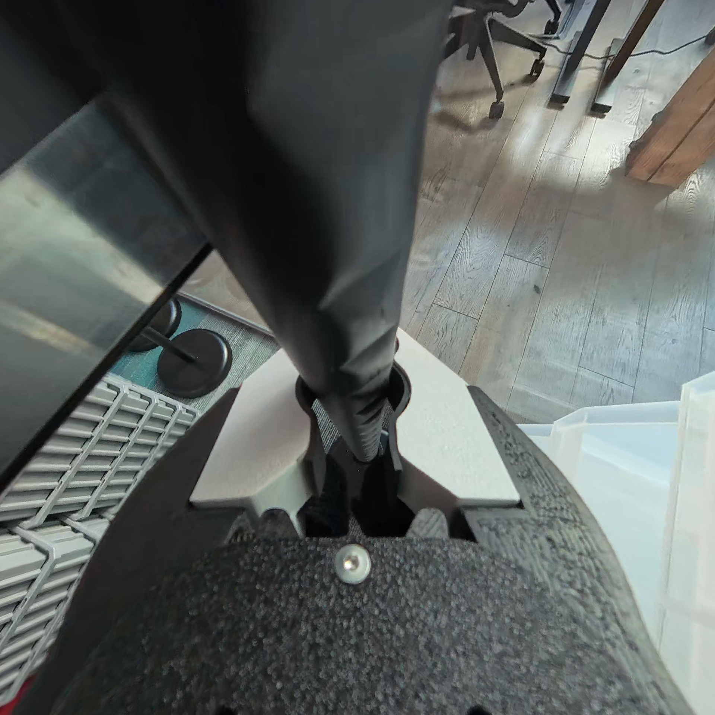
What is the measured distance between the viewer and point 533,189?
4.033 ft

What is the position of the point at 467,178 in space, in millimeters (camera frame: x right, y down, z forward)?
(464, -757, 1269)

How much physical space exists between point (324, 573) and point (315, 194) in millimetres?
57

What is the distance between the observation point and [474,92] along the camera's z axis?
1469 mm

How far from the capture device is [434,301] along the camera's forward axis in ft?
3.493

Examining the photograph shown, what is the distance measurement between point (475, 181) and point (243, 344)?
3.776 ft

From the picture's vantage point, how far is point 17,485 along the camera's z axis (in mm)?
476

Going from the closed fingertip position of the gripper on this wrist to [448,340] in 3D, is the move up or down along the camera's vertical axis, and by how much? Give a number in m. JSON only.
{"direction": "up", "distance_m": 0.041}

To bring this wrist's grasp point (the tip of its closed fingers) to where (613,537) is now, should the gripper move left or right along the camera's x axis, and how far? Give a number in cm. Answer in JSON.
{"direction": "right", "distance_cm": 22.3}

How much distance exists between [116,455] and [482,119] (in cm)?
187.6

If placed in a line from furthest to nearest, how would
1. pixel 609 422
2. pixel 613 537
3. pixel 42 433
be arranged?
1. pixel 609 422
2. pixel 613 537
3. pixel 42 433

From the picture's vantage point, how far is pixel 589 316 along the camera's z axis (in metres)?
1.015

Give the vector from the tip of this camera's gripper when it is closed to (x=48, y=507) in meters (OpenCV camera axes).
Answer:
(-0.542, 0.279, 0.375)

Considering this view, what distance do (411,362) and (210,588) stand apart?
79 millimetres

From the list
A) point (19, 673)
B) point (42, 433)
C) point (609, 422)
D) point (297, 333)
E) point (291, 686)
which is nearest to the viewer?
point (291, 686)

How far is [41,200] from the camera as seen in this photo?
104 mm

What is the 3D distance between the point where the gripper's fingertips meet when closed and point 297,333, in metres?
0.094

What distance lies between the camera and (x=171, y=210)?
0.404 ft

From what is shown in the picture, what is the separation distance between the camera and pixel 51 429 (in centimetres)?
11.7

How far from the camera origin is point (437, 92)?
1.483 m

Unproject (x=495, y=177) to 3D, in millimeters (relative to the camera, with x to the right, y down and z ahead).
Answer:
(582, -760, 1264)

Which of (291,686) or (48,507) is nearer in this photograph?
(291,686)

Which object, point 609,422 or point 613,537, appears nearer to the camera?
point 613,537

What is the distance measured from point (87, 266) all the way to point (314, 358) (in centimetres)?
12.8

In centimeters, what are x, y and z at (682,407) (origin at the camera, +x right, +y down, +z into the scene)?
(24.1, 3.7, 22.2)

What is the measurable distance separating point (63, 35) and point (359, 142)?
0.353 ft

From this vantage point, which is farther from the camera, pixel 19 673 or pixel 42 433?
pixel 19 673
